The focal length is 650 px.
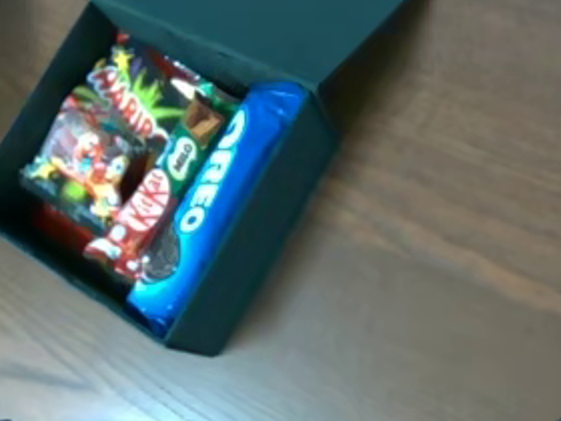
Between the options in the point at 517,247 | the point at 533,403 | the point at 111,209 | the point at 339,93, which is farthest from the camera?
the point at 339,93

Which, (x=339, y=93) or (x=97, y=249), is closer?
(x=97, y=249)

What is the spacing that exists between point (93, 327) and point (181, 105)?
0.180 meters

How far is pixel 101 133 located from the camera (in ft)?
1.498

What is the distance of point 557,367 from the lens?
391 mm

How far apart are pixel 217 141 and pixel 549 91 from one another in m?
0.227

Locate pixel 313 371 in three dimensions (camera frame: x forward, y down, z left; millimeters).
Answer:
(432, 108, -22)

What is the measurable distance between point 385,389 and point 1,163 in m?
0.314

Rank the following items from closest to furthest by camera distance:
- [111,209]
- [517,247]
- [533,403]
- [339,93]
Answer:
[533,403]
[517,247]
[111,209]
[339,93]

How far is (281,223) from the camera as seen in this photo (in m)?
0.448

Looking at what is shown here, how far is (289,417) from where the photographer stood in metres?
0.428

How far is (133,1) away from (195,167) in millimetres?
136

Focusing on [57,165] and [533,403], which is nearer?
[533,403]

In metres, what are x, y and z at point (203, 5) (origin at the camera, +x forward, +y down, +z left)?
(0.461, -0.144, 0.054)

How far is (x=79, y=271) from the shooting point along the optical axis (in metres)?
0.475

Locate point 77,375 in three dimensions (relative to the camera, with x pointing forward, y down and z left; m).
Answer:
(0.481, 0.124, 0.152)

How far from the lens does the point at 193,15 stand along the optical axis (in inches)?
17.84

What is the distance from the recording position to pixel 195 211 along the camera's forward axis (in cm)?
40.6

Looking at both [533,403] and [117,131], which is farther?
[117,131]

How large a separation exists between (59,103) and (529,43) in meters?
0.344

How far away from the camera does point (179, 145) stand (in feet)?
1.435

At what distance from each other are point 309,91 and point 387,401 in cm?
20.3

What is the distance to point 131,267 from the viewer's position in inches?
16.59
